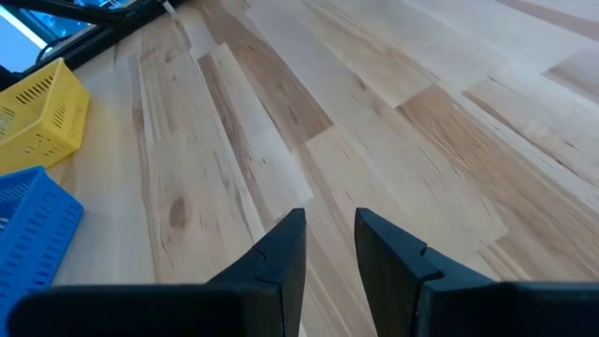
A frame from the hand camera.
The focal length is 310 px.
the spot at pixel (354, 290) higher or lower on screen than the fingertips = lower
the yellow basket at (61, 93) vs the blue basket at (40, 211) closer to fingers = blue basket
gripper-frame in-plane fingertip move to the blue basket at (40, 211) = 24.1 cm to the left, 7.1 cm down
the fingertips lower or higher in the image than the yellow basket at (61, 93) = lower
